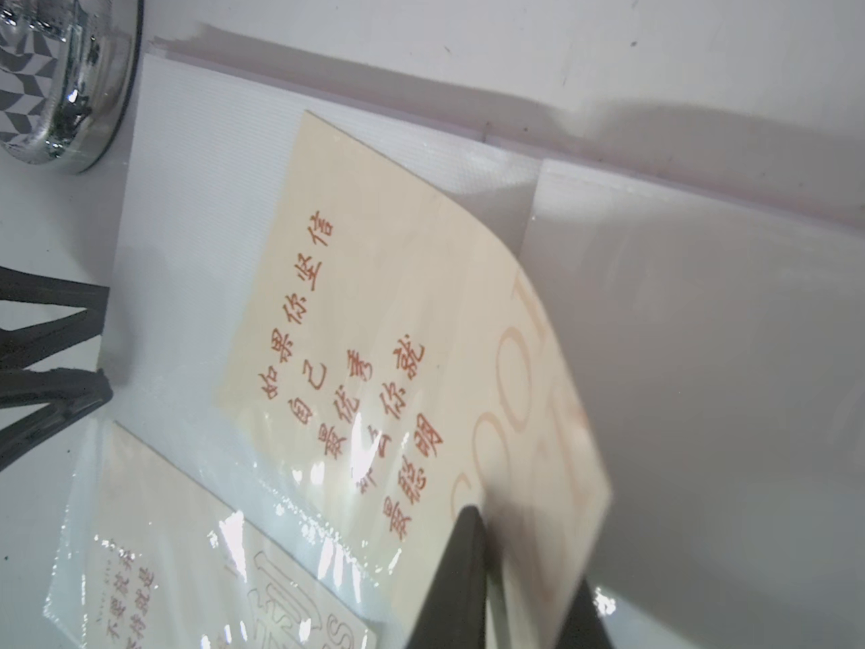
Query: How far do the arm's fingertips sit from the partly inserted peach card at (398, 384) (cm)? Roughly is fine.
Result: 4 cm
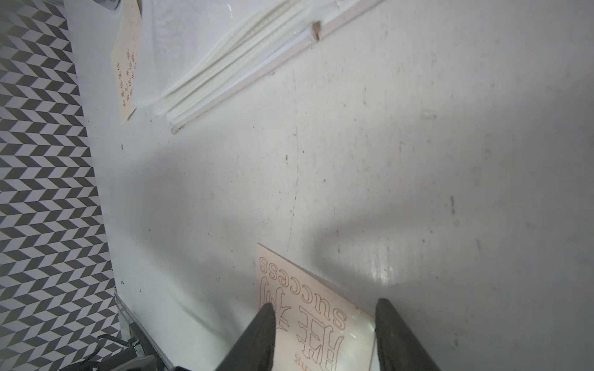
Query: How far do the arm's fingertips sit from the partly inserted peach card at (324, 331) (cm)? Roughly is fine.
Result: 3 cm
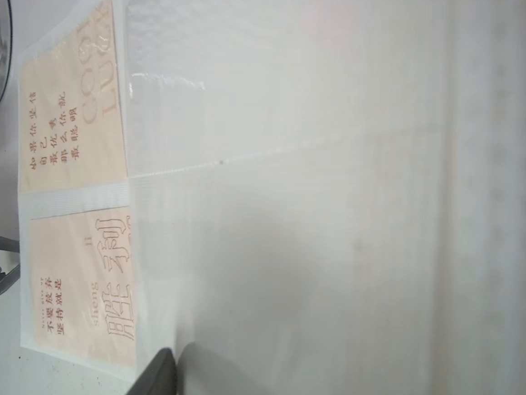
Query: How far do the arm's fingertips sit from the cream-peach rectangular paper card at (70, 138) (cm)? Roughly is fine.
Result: 16 cm
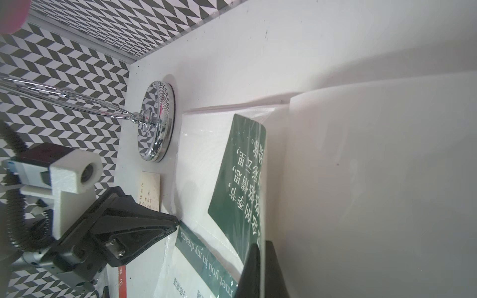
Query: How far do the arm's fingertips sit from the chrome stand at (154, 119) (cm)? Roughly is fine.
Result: 30 cm
